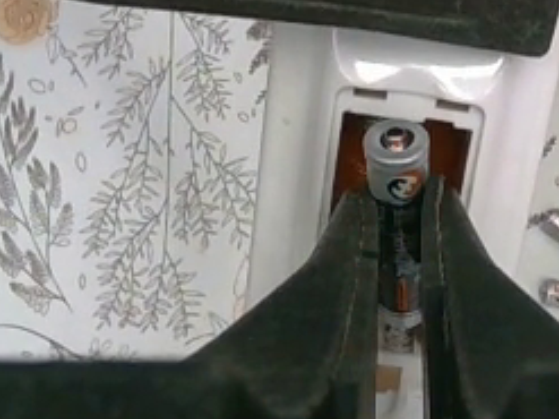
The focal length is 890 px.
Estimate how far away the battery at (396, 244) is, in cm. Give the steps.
True size ~ 3.8 cm
Edges: (396, 121), (396, 352)
Size in pixels = 352 - 121 = 231 px
Depth = focal length * true size / size in pixels = 890 * 3.8 / 231 = 14.6 cm
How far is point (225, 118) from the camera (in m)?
0.355
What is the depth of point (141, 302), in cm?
33.9
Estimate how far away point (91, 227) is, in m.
0.349
